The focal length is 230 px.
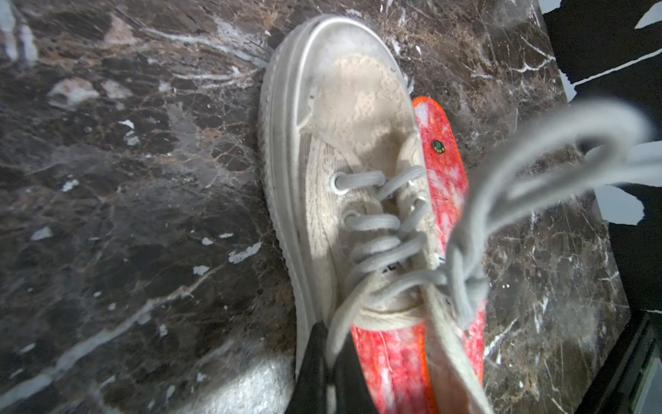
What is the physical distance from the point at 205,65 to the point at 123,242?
0.317ft

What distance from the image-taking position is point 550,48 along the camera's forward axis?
399 mm

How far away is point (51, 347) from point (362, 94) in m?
0.169

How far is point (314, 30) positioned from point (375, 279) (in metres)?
0.110

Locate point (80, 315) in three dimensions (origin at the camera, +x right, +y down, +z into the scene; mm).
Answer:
(-100, 44, 95)

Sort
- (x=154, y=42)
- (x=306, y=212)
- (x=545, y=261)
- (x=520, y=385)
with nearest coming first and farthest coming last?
(x=306, y=212) → (x=154, y=42) → (x=520, y=385) → (x=545, y=261)

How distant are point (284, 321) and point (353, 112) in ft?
0.373

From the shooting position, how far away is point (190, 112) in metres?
0.125

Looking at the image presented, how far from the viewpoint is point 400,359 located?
100 mm

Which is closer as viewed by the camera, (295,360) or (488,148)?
(295,360)

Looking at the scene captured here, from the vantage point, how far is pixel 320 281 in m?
0.089

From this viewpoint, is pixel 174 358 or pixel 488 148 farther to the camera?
pixel 488 148

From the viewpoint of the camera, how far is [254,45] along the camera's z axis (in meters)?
0.148

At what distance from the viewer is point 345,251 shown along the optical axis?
9.3 centimetres

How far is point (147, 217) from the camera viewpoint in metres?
0.110

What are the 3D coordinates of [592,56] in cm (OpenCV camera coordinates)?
(47.7, -23.9, 41.2)

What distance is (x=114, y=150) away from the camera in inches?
4.25
